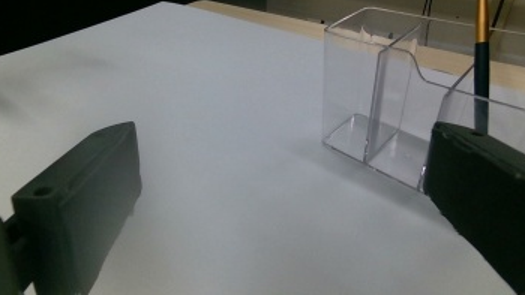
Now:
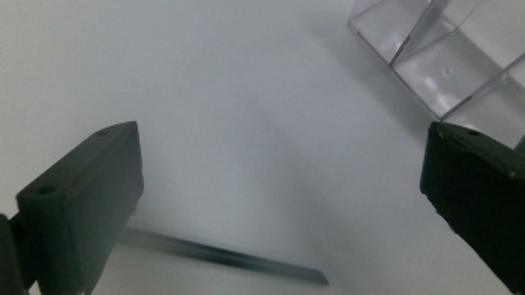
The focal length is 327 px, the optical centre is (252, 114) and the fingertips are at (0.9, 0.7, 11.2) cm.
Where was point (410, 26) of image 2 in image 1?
[365, 134]
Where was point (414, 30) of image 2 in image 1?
[369, 135]
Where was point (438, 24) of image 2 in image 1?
[383, 128]
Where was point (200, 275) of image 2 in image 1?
out of view
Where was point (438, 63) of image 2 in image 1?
[398, 153]
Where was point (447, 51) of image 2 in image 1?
[400, 145]
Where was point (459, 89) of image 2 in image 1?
[419, 166]
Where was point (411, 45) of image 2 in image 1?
[372, 144]
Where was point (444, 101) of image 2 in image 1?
[413, 176]
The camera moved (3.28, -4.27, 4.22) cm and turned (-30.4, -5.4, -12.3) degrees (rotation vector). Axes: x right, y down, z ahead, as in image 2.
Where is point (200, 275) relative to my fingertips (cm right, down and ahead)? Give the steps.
In image 1: out of view, so can't triangulate
Depth by eye ≈ 14.8 cm
Right of the camera = (x − centre x) × depth / focal length = (200 − 252) × 14.8 / 327 = -2.4 cm
Down from the camera = (y − centre y) × depth / focal length = (275 − 114) × 14.8 / 327 = 7.3 cm
From the fingertips = (right, down, depth) − fingertips = (-2.4, 7.3, 14.8) − (0.9, 0.7, 11.2) = (-3.3, 6.6, 3.6) cm
If I closed now, would that point be between the fingertips? no
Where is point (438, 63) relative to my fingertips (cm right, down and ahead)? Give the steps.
In image 1: (398, 153)
Lens distortion: small
Without the rotation = (398, 153) rotated by (30.4, 5.4, 12.3) degrees = (454, 9)
Disparity in y = 9 − 63 = -54 px
Pixels from centre = 9 − 114 = -105 px
Depth = (focal length × move down − pixels from centre × move ahead) / disparity = (327 × (-4.27) − (-105) × 4.22) / (-54) = (-1396.29 − (-443.1)) / (-54) = -953.19 / (-54) = 17.7 cm
Right of the camera = (x − centre x) × depth / focal length = (438 − 252) × 17.7 / 327 = 10.1 cm
Down from the camera = (y − centre y) × depth / focal length = (63 − 114) × 17.7 / 327 = -2.8 cm
From the fingertips = (right, down, depth) − fingertips = (10.1, -2.8, 17.7) − (0.9, 0.7, 11.2) = (9.2, -3.5, 6.5) cm
If I closed now, would that point be between the fingertips? no
